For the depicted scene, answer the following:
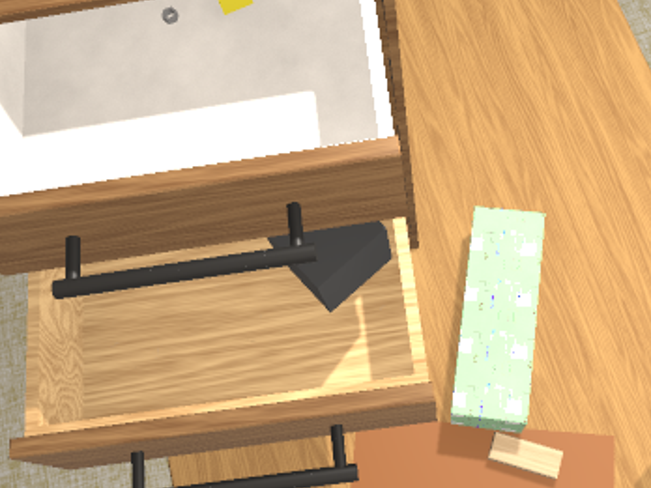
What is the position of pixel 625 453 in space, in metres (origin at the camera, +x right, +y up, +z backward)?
(0.299, -0.209, -0.768)

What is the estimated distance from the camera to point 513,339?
75.1cm

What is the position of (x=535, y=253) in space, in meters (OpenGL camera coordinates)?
(0.209, -0.009, -0.778)

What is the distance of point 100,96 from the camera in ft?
1.78

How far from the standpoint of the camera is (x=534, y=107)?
0.92 m

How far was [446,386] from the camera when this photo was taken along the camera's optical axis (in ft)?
2.68

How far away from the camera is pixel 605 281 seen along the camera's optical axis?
832mm

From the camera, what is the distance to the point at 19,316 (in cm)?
175.4

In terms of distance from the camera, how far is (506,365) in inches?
29.26

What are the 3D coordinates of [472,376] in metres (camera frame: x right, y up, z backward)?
(0.140, -0.127, -0.744)

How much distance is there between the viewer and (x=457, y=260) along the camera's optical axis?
0.86m

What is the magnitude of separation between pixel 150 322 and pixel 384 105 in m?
0.25

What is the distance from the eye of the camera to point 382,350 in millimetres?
548
